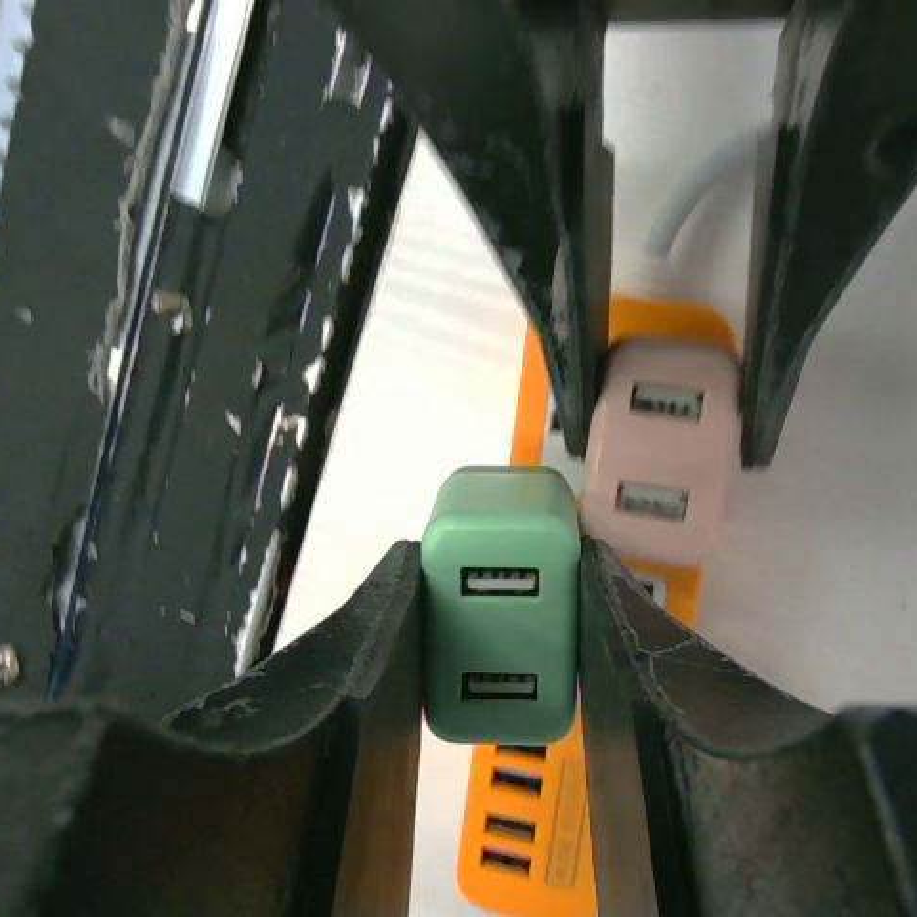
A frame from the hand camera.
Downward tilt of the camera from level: 75 degrees
